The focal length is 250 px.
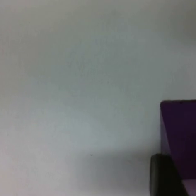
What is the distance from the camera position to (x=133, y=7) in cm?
12.6

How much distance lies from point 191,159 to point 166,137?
1.5 centimetres

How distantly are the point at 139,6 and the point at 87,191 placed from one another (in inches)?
3.89

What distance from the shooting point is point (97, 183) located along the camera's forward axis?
133 millimetres

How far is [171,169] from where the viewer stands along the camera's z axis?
97 millimetres

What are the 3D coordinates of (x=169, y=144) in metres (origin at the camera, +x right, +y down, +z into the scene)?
(0.032, 0.021, 0.113)

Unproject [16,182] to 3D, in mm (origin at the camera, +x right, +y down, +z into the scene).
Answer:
(-43, 45, 135)

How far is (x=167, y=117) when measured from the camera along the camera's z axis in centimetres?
12.3

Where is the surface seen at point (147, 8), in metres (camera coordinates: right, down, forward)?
(0.024, -0.044, 0.126)

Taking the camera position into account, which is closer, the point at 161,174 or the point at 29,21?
the point at 161,174

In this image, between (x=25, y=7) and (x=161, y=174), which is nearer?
(x=161, y=174)

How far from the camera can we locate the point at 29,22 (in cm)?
13.0

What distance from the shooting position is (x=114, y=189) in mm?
133

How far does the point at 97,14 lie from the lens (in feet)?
0.420

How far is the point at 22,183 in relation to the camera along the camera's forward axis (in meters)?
0.135

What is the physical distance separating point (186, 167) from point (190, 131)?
0.059 feet

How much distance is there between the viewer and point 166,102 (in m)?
0.130

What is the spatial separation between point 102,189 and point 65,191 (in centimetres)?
2.0

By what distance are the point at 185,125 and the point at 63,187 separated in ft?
0.233
